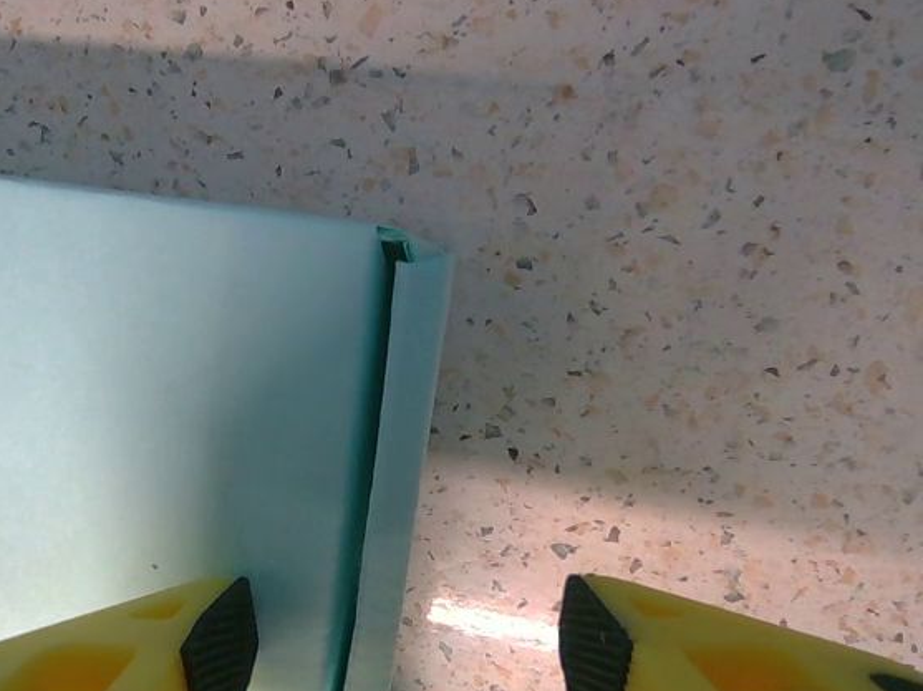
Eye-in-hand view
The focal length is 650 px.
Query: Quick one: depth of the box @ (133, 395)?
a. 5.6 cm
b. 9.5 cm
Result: b. 9.5 cm
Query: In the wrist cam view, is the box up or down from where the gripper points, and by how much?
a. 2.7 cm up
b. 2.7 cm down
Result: a. 2.7 cm up
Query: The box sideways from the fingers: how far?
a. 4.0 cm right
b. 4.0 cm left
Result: b. 4.0 cm left
